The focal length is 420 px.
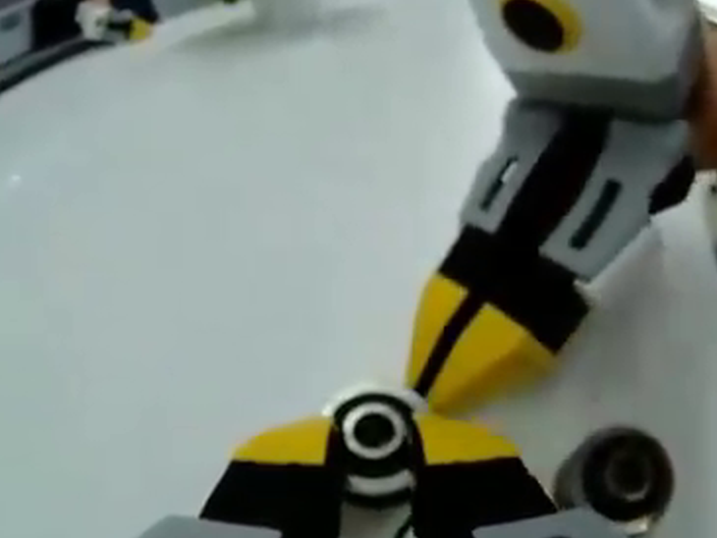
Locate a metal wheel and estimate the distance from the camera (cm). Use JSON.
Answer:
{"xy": [374, 432], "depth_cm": 12.6}

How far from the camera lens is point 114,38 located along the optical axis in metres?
0.751

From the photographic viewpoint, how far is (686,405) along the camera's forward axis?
134mm

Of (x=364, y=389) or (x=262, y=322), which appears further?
(x=262, y=322)

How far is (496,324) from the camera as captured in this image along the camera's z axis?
0.124 metres

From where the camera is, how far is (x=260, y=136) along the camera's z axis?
32.2cm

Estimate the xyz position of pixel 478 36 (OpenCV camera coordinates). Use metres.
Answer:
(0.193, -0.369, 0.574)

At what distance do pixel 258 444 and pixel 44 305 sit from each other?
0.607 feet

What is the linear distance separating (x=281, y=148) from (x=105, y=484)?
0.256 metres

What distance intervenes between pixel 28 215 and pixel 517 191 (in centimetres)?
34.7

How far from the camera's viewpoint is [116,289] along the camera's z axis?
201 mm

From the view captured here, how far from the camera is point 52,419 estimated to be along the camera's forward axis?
0.466ft

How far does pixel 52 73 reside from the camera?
0.682 meters

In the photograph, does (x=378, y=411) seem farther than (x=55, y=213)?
No

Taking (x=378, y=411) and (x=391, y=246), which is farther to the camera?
(x=391, y=246)

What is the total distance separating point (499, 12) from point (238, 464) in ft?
0.463

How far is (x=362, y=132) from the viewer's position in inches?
12.50

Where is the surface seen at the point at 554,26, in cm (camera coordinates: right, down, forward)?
(5.7, -6.8, 9.5)
